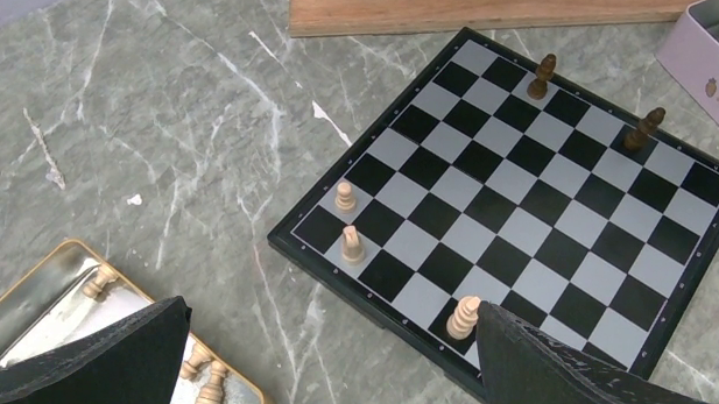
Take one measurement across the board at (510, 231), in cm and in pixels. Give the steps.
True size ≈ 28.1 cm
Edges: (352, 146), (677, 321)
Apparent size = √((677 − 352)² + (321 − 146)²) = 369 px
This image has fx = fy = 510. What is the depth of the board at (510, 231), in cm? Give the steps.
Distance from the camera = focal length × true size ÷ apparent size = 510 × 28.1 ÷ 369 = 38.8 cm
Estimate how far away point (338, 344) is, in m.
0.372
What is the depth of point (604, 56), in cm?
48.2
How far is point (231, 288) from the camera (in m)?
0.391
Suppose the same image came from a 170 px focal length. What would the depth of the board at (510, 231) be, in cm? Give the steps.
Distance from the camera = focal length × true size ÷ apparent size = 170 × 28.1 ÷ 369 = 12.9 cm
